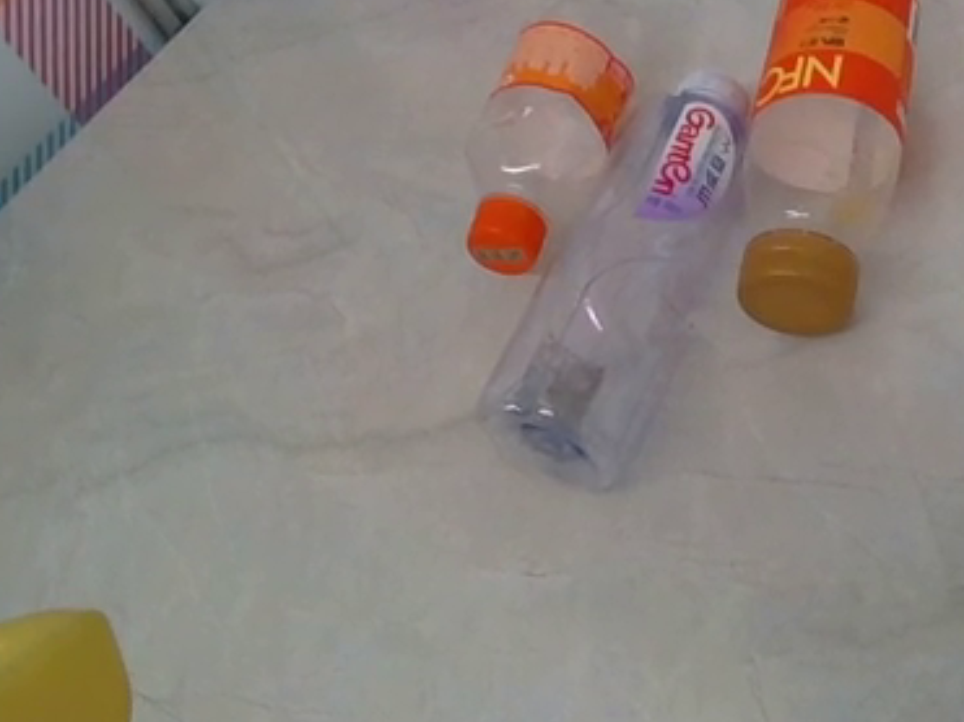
To protect a centred gripper from the purple label @ <627, 297>, on which side should a bumper pad go, left or right? Return JSON.
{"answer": "right"}
To push the purple label @ <627, 297> closer to the brown cap @ <835, 125>, which way in the camera image should the gripper shove it, right or left? Return JSON.
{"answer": "right"}
